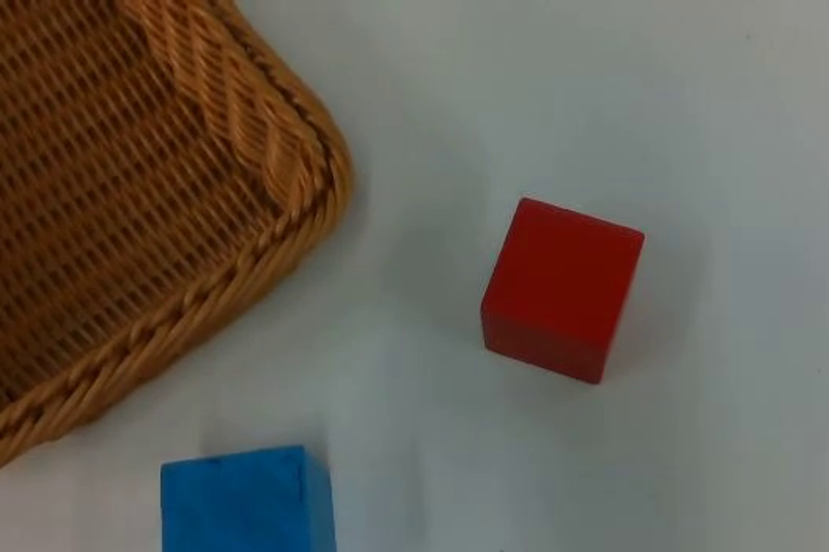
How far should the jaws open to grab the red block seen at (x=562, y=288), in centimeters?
The real-world width of the red block seen at (x=562, y=288) is close to 4.9cm.
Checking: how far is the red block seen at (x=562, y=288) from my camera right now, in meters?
The red block seen at (x=562, y=288) lies at roughly 0.352m from the camera.
